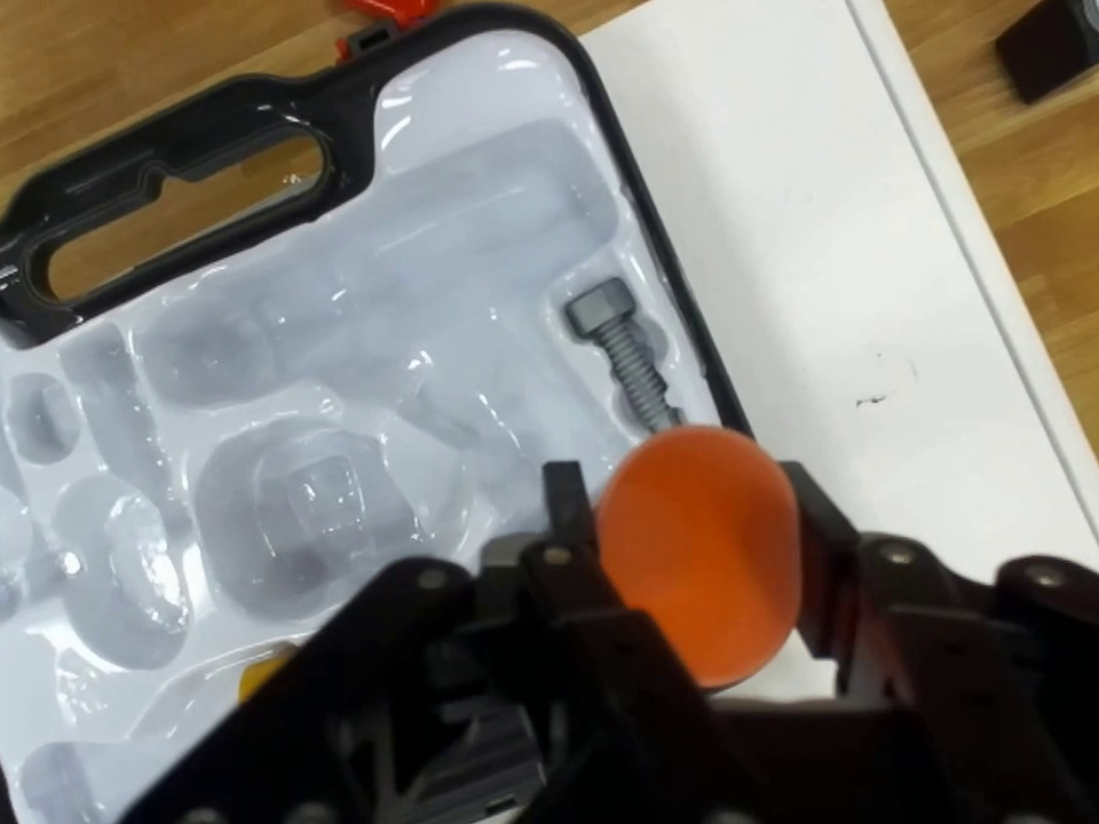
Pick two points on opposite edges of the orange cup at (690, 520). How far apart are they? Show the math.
Actual size ≈ 4.3 cm
Edge pixels: (631, 452), (789, 633)
Apparent size = √((789 - 631)² + (633 - 452)²) = 240 px
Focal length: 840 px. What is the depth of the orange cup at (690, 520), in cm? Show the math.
Depth = focal length · actual size / apparent size = 840 · 4.3 / 240 = 15.1 cm
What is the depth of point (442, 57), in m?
0.252
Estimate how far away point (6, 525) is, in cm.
27.5
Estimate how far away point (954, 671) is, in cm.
9.3
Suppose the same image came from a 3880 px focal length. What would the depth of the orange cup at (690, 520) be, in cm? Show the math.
Depth = focal length · actual size / apparent size = 3880 · 4.3 / 240 = 69.5 cm
